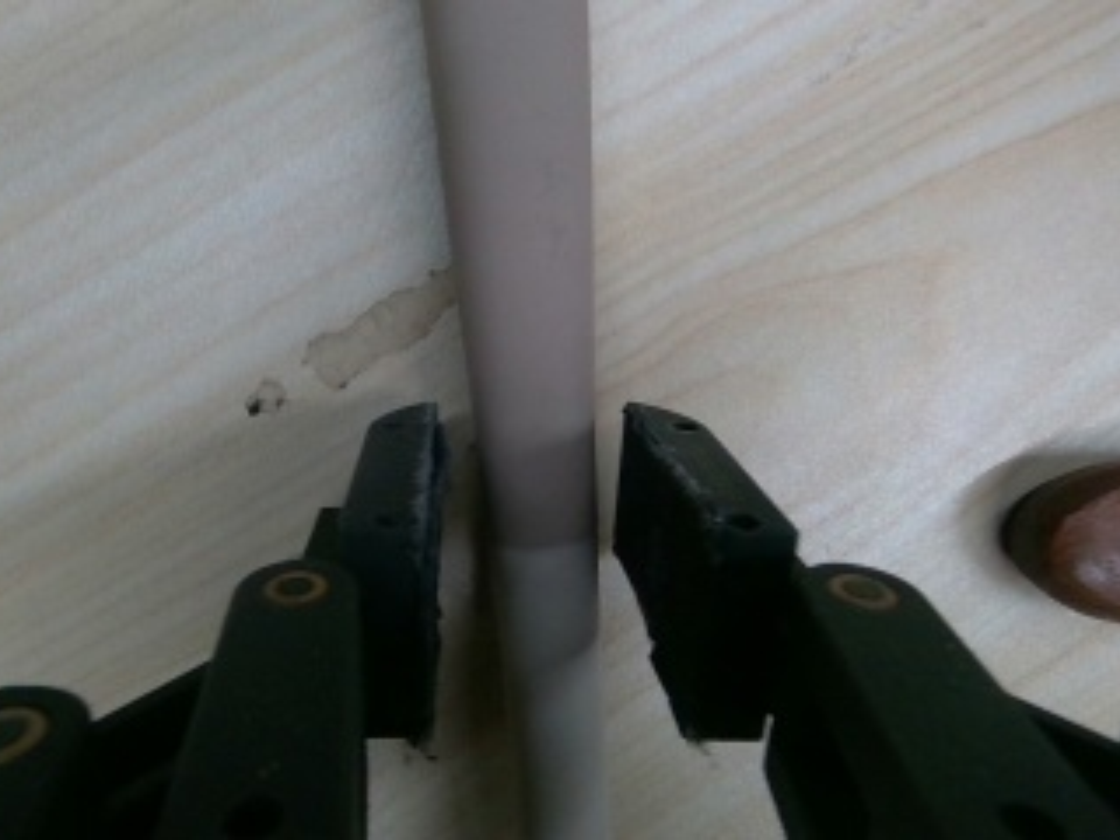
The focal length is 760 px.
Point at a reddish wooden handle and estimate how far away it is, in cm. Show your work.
Position in the image: (1107, 530)
Edge pixels: (1104, 467), (1104, 617)
Size in the image = 617 − 467 = 150 px
Actual size ≈ 2.1 cm
Distance = focal length × actual size / size in the image = 760 × 2.1 / 150 = 10.6 cm
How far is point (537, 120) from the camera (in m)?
0.08
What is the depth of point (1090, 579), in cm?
10.5
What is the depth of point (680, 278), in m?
0.12
